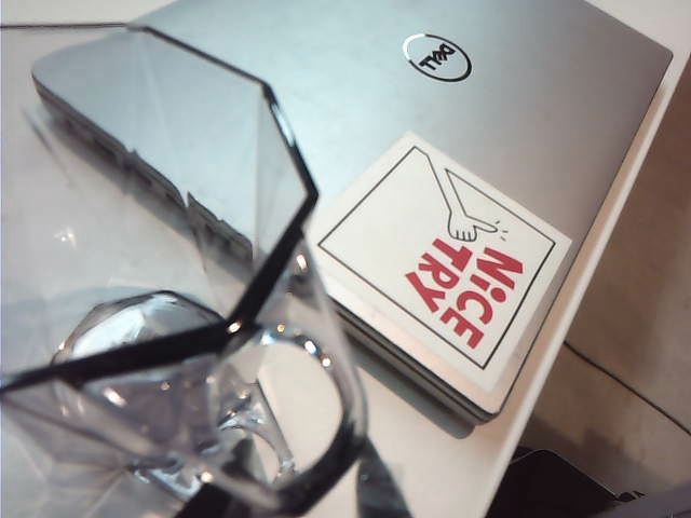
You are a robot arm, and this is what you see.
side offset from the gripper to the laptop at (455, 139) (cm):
6 right
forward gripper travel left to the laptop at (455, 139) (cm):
17
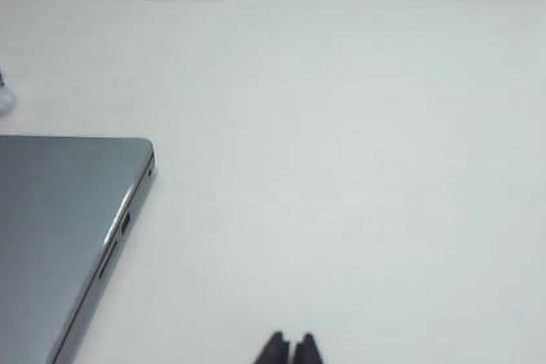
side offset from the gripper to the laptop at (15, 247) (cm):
15 left
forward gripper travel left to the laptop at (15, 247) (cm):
15
